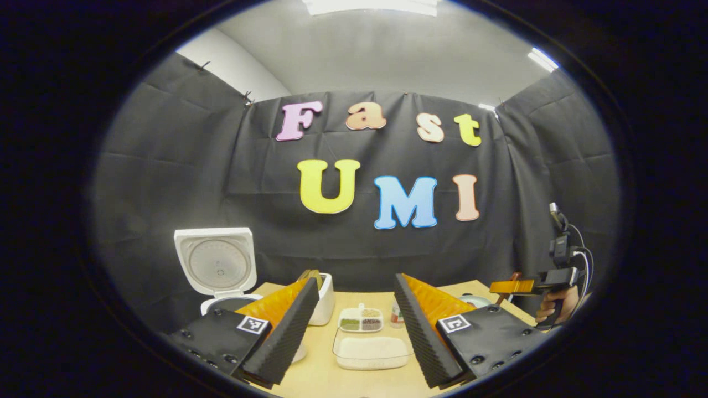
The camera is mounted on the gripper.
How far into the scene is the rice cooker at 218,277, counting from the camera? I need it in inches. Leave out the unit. 15.4
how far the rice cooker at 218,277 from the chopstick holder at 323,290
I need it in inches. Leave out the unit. 15.2
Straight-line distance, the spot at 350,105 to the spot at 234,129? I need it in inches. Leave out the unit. 33.9
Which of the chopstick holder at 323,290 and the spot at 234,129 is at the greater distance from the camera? spot at 234,129
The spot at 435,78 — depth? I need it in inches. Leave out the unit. 72.3
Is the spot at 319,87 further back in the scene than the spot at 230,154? Yes
